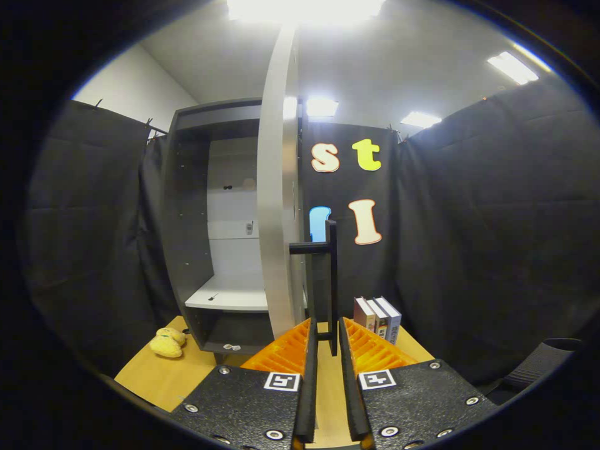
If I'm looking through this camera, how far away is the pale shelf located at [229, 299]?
about 531 millimetres
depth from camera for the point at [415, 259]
about 1038 millimetres
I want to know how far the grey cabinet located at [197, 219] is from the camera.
about 658 millimetres
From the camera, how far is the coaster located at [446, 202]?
I'd need a view that shows the coaster, and this one doesn't.
